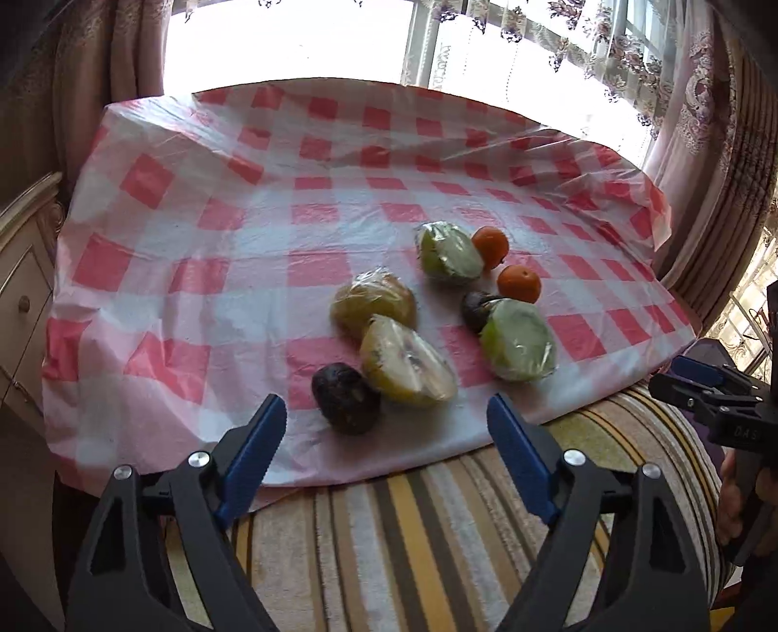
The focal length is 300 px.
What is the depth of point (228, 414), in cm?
15.6
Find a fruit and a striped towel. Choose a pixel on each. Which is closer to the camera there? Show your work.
Fruit: at (401, 365), depth ≈ 15.9 cm
Striped towel: at (436, 547), depth ≈ 10.8 cm
Compare the depths: 10.8 < 15.9
Closer to the camera: striped towel
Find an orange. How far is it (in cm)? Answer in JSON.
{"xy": [517, 282], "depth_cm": 24.2}
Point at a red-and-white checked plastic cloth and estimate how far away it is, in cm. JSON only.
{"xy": [222, 214], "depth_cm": 30.8}
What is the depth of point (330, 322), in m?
0.219
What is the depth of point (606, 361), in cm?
22.7
